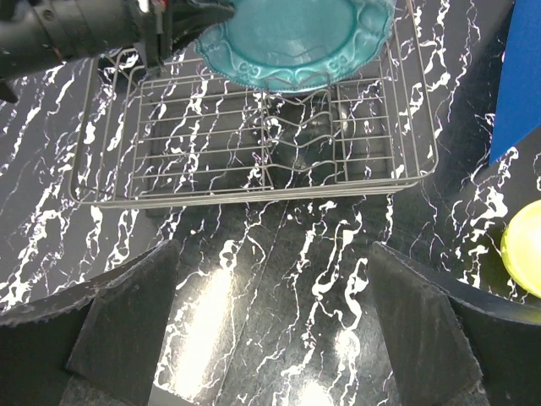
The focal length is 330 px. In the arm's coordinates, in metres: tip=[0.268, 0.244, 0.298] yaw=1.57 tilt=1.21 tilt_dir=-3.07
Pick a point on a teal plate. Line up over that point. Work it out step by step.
Teal plate: at (281, 46)
Going straight down, the gripper lands at: (312, 294)
Offset right in the image ≈ -0.015 m
Offset up in the image ≈ 0.266 m
Image right, in the arm's axes = (cos(yaw), sin(yaw)) = (cos(1.57), sin(1.57)) = (0.001, 1.000)
Image up, in the arm's axes = (-sin(yaw), cos(yaw)) = (-1.000, 0.001)
Move = offset right * image right + offset up * image up = -0.015 * (0.001, 1.000) + 0.266 * (-1.000, 0.001) = (-0.266, -0.015) m
Goal = tip + move = (0.268, 0.244) + (-0.266, -0.015) = (0.002, 0.229) m
Distance to move = sqrt((-0.266)^2 + (-0.015)^2) = 0.266 m
Lined up to begin with (within 0.02 m)? 0.266 >= 0.02, so no
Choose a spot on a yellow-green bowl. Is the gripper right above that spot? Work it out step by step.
Yellow-green bowl: at (521, 240)
Going straight down, the gripper lands at: (312, 294)
Offset right in the image ≈ 0.242 m
Offset up in the image ≈ 0.054 m
Image right, in the arm's axes = (cos(yaw), sin(yaw)) = (cos(1.57), sin(1.57)) = (0.001, 1.000)
Image up, in the arm's axes = (-sin(yaw), cos(yaw)) = (-1.000, 0.001)
Move = offset right * image right + offset up * image up = 0.242 * (0.001, 1.000) + 0.054 * (-1.000, 0.001) = (-0.054, 0.242) m
Goal = tip + move = (0.268, 0.244) + (-0.054, 0.242) = (0.214, 0.486) m
Distance to move = sqrt((-0.054)^2 + 0.242^2) = 0.248 m
Lined up (within 0.02 m)? 0.248 >= 0.02, so no
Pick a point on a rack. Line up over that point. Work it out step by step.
Rack: at (184, 137)
Going straight down, the gripper lands at: (312, 294)
Offset right in the image ≈ -0.184 m
Offset up in the image ≈ 0.236 m
Image right, in the arm's axes = (cos(yaw), sin(yaw)) = (cos(1.57), sin(1.57)) = (0.001, 1.000)
Image up, in the arm's axes = (-sin(yaw), cos(yaw)) = (-1.000, 0.001)
Move = offset right * image right + offset up * image up = -0.184 * (0.001, 1.000) + 0.236 * (-1.000, 0.001) = (-0.236, -0.184) m
Goal = tip + move = (0.268, 0.244) + (-0.236, -0.184) = (0.032, 0.060) m
Distance to move = sqrt((-0.236)^2 + (-0.184)^2) = 0.299 m
Lined up to begin with (within 0.02 m)? 0.299 >= 0.02, so no
